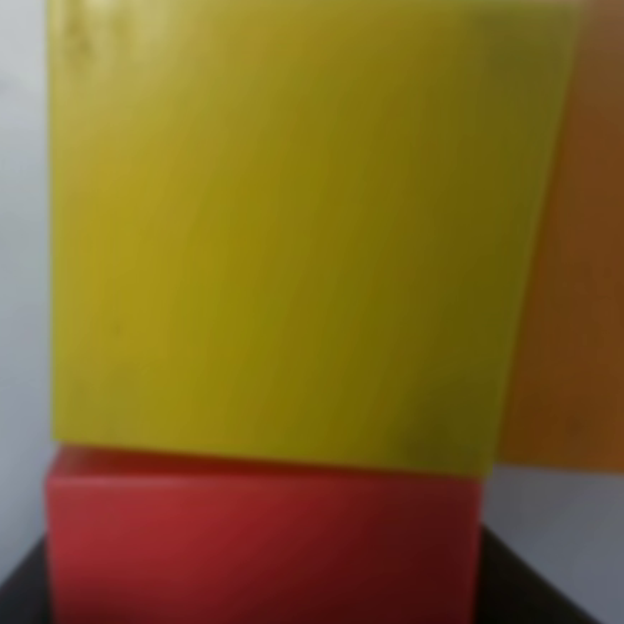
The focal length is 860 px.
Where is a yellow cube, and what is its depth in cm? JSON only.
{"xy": [297, 224], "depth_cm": 7.6}
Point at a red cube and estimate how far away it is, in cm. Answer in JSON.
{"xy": [262, 567], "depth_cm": 8.8}
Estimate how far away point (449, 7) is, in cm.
7.1
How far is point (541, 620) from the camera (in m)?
0.085
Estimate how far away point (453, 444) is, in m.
0.083
